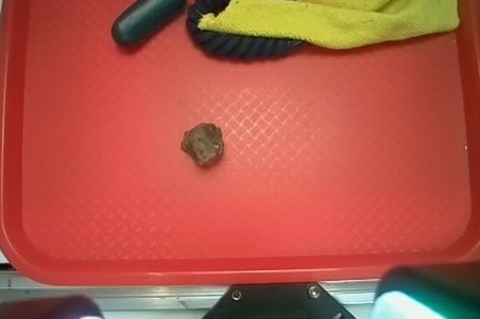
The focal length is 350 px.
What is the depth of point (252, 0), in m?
0.273
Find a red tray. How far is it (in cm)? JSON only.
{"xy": [350, 223], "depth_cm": 28.7}
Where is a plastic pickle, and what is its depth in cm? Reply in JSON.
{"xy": [149, 13], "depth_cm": 27.8}
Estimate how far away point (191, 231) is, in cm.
28.3
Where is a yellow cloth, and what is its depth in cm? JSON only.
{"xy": [350, 17], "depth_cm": 27.6}
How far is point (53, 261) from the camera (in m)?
0.277
